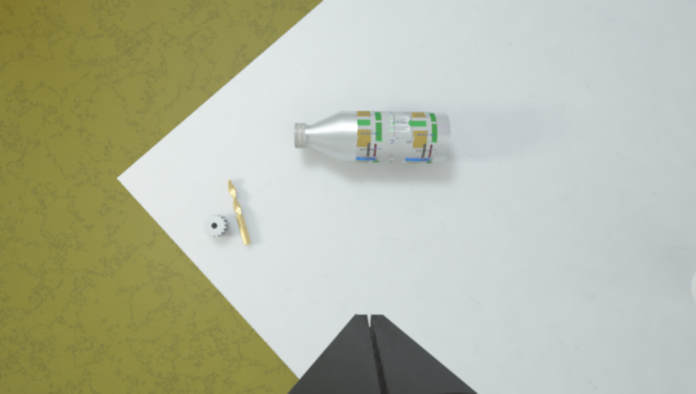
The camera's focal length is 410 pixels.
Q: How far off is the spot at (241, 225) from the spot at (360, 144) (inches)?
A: Approximately 7 in
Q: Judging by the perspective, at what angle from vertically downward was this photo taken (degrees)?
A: Approximately 6°
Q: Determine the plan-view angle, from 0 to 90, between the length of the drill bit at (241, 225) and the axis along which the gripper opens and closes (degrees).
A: Approximately 72°
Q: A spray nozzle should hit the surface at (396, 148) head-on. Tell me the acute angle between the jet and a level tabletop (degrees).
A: Approximately 53°
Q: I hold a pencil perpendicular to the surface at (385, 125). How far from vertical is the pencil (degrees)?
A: Approximately 11°
